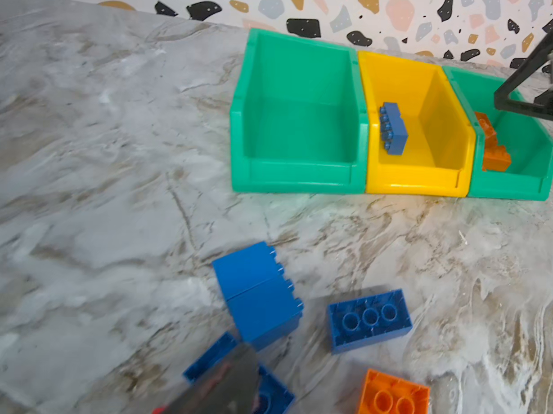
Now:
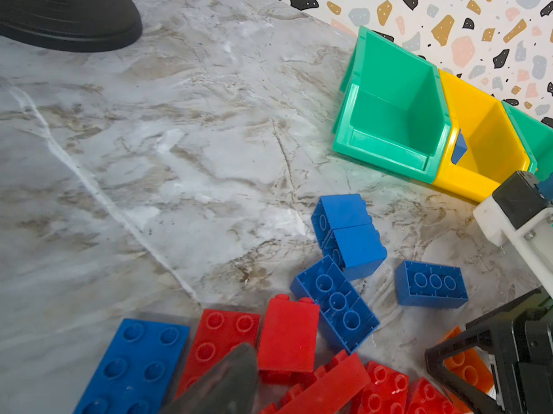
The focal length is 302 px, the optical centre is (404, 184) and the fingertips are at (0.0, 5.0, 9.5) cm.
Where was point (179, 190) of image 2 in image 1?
[43, 300]
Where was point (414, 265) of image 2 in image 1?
[342, 306]
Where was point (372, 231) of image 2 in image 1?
[280, 284]
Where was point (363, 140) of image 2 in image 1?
[266, 171]
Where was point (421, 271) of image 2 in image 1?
[352, 309]
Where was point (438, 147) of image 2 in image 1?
[360, 151]
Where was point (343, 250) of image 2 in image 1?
[240, 324]
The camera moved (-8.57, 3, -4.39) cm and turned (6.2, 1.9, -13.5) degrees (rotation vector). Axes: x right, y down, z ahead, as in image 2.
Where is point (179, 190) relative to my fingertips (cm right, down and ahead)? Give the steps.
In image 1: (43, 300)
Lens distortion: small
Without the rotation = (43, 300) rotated by (-6.2, -1.9, 13.5) degrees = (-18, 247)
Shift in x = -18 - 179 = -197 px
Pixels from centre = -18 - 404 = -422 px
Depth = (focal length × move right - pixels from centre × move ahead) / shift = (302 × (-8.57) - (-422) × (-4.39)) / (-197) = (-2588.14 - 1852.58) / (-197) = -4440.72 / (-197) = 22.5 cm
Right of the camera ≈ -16.8 cm
Down from the camera ≈ 0.3 cm
From the fingertips = (right, down, depth) - fingertips = (-16.8, 0.3, 22.5) - (0.0, 5.0, 9.5) = (-16.8, -4.7, 13.0) cm
Between the fingers? no
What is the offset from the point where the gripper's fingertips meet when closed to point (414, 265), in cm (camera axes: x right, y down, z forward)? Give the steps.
In image 1: (342, 306)
Lens distortion: small
Without the rotation = (342, 306) rotated by (-6.2, -1.9, 13.5) degrees = (296, 326)
Shift in x = 296 - 414 = -118 px
Pixels from centre = 296 - 404 = -108 px
Depth = (focal length × move right - pixels from centre × move ahead) / shift = (302 × (-8.57) - (-108) × (-4.39)) / (-118) = (-2588.14 - 474.12) / (-118) = -3062.26 / (-118) = 26.0 cm
Right of the camera ≈ 0.8 cm
Down from the camera ≈ 6.5 cm
From the fingertips = (right, down, depth) - fingertips = (0.8, 6.5, 26.0) - (0.0, 5.0, 9.5) = (0.8, 1.5, 16.5) cm
Between the fingers? no
